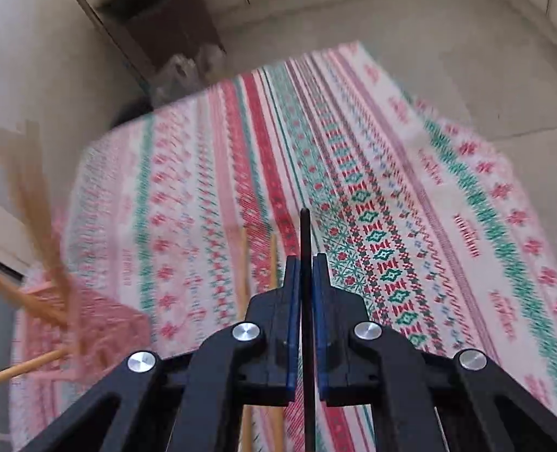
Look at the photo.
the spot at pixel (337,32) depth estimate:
84 centimetres
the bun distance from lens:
not found
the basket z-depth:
23 centimetres
